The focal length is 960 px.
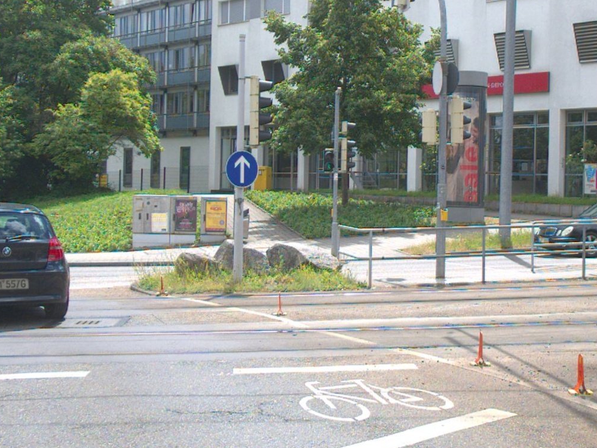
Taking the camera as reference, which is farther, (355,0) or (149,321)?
(355,0)

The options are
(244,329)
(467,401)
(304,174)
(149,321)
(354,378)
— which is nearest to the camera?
(467,401)

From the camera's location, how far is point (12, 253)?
36.5 ft

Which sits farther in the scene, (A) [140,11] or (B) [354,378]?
(A) [140,11]

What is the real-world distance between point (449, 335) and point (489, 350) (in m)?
1.01

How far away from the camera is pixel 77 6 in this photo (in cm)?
5675

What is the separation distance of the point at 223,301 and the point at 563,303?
516 cm

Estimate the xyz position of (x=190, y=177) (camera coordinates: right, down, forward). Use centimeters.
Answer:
(-766, -312, 6868)

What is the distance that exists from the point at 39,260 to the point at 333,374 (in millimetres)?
4352

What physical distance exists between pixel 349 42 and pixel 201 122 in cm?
3563

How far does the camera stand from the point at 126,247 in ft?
94.5

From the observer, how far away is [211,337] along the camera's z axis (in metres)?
11.2

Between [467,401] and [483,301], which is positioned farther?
[483,301]

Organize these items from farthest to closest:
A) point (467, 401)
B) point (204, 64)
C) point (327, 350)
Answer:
point (204, 64) → point (327, 350) → point (467, 401)

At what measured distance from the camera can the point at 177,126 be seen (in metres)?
70.0

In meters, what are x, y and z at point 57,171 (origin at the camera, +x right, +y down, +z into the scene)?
(-13.29, -2.74, 53.38)

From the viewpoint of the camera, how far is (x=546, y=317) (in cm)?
1193

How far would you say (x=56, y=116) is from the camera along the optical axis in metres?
50.5

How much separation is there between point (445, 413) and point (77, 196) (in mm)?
45363

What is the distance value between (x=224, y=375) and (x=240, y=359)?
98 centimetres

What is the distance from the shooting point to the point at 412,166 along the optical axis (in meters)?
43.9

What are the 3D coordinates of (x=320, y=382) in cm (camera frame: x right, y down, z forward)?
(18, 126, 813)

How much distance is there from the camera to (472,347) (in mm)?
9834
